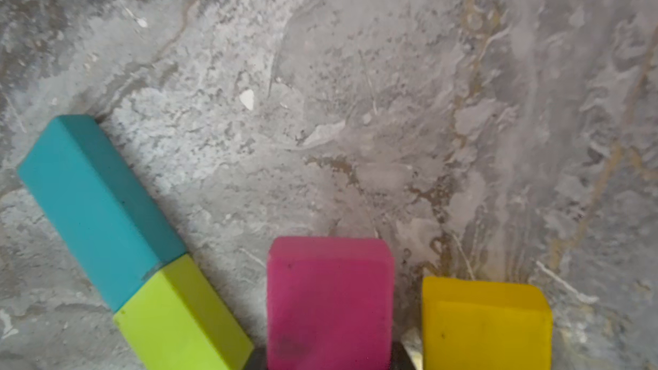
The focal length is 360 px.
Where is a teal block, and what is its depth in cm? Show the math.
Position in the image: (120, 237)
Endpoints: (43, 132), (148, 276)
Size in pixels = sqrt((148 - 43)^2 + (276 - 132)^2) = 178 px
True size: about 5.9 cm
Depth = focal length * true size / size in pixels = 360 * 5.9 / 178 = 11.9 cm
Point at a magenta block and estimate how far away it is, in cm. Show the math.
Position in the image: (331, 277)
Endpoints: (267, 362), (388, 364)
Size in pixels = sqrt((388 - 267)^2 + (364 - 362)^2) = 121 px
True size: about 2.7 cm
Depth = focal length * true size / size in pixels = 360 * 2.7 / 121 = 8.0 cm
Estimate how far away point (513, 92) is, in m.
0.096
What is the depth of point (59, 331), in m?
0.154
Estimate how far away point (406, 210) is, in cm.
10.7
